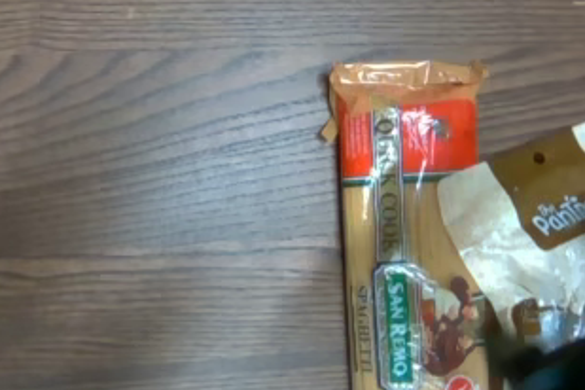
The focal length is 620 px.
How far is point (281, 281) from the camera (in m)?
0.39
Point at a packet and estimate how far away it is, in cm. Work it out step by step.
Position in the image: (404, 110)
Edges: (348, 320), (487, 314)
Apparent span = √((487 − 348)² + (320 − 314)²) = 139 px
True span ≈ 8.4 cm
Distance = focal length × true span / apparent span = 620 × 8.4 / 139 = 37.5 cm
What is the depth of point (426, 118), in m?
0.37
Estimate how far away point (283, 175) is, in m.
0.39
